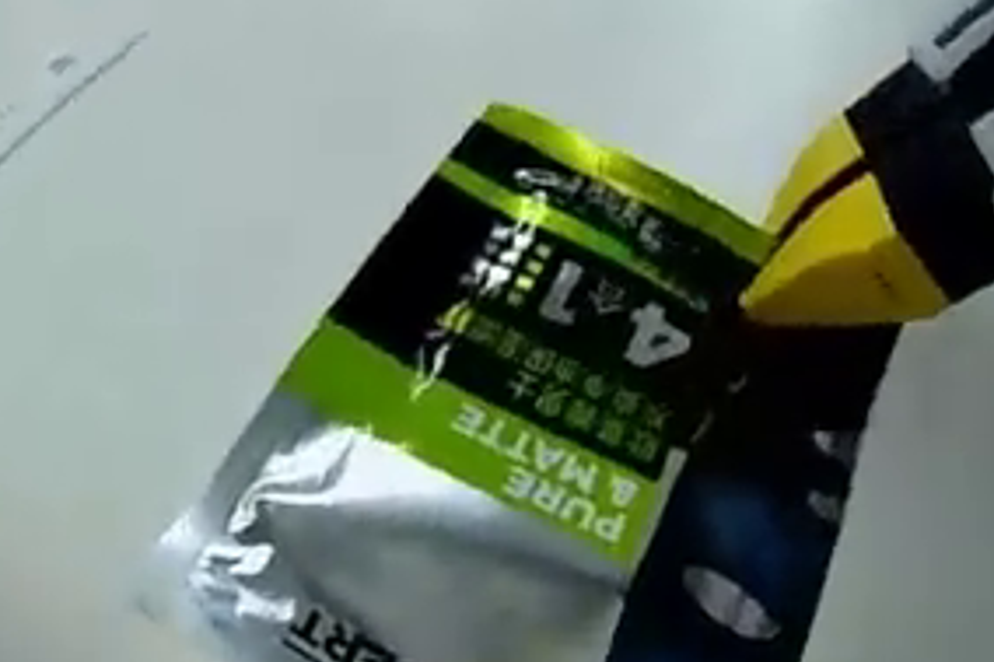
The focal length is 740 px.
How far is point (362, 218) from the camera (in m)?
0.22
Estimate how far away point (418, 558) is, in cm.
14.8
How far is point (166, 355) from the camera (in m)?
0.20
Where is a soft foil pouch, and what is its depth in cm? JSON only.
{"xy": [414, 541], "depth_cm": 14.8}
